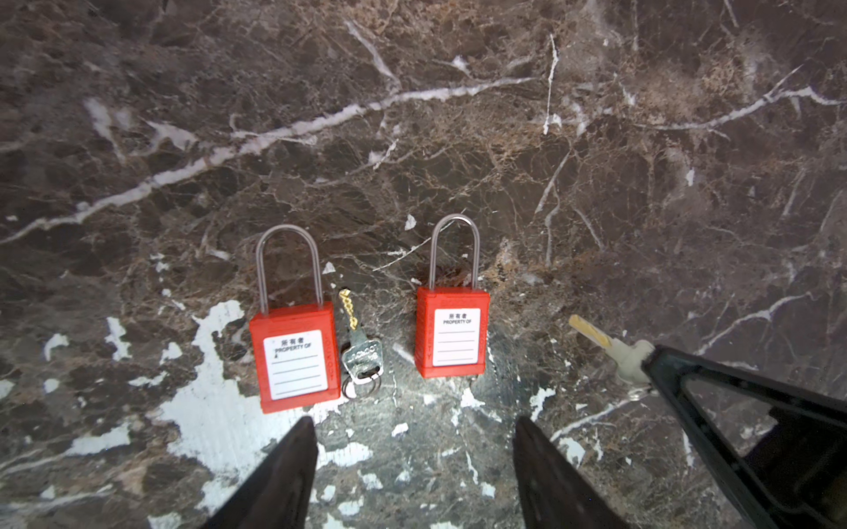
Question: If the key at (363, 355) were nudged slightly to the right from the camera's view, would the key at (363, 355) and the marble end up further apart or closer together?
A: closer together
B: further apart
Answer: A: closer together

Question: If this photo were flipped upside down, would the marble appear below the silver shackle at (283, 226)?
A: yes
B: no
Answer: A: yes

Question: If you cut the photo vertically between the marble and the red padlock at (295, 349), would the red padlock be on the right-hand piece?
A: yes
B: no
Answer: B: no

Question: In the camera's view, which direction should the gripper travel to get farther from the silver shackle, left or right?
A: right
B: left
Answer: A: right

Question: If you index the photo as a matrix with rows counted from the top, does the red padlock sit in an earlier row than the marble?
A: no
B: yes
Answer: A: no

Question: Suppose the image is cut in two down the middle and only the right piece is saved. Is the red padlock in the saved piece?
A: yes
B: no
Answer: B: no

